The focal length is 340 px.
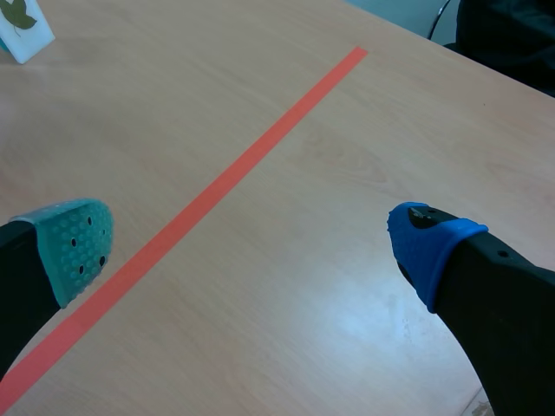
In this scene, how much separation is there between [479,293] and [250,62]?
0.44 m

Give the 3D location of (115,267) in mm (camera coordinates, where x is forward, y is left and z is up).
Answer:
(289, 143, -52)

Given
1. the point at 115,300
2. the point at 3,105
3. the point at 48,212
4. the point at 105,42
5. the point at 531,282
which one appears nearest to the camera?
the point at 531,282

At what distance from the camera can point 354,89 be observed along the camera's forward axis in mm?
440

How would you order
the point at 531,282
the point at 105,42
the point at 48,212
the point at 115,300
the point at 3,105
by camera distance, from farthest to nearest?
the point at 105,42 → the point at 3,105 → the point at 115,300 → the point at 48,212 → the point at 531,282

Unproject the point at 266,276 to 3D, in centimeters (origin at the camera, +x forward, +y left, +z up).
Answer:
(29.8, 1.4, -6.2)

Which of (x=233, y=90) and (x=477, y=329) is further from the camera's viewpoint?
(x=233, y=90)

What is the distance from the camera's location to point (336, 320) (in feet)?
0.93

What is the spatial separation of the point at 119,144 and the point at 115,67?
0.420ft

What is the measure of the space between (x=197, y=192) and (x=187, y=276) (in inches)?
3.39

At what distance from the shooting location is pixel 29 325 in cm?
8.0

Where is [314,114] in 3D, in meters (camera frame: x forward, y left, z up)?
(0.409, -0.038, 0.110)

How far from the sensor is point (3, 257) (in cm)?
7.0

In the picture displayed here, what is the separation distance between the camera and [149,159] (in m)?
0.35

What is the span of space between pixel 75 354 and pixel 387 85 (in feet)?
1.47

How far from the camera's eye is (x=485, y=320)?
7.4 cm

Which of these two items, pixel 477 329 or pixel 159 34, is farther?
pixel 159 34

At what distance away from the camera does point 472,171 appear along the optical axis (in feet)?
1.26

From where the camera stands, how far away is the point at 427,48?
0.50 meters

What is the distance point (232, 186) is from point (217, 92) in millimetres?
141

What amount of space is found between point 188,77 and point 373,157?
24.7cm

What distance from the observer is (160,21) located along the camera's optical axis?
477 millimetres
